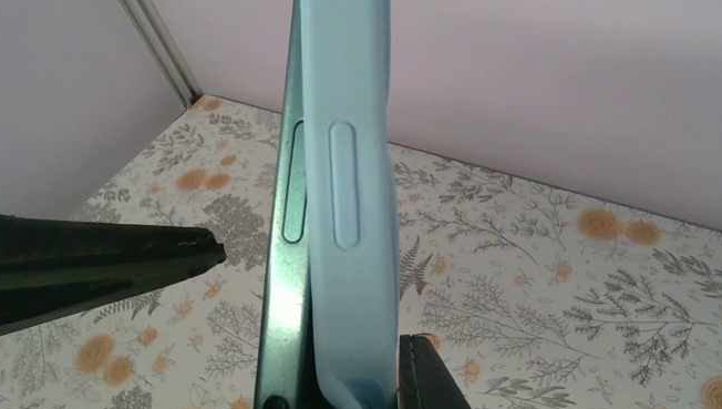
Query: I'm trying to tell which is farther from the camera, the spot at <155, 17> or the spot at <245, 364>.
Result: The spot at <155, 17>.
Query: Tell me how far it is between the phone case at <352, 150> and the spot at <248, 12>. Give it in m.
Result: ~0.58 m
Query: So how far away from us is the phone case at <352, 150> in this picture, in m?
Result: The camera is 0.07 m from the phone case at <352, 150>.
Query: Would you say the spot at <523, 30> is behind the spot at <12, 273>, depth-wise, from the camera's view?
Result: yep
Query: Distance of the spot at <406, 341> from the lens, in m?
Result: 0.09 m or so.
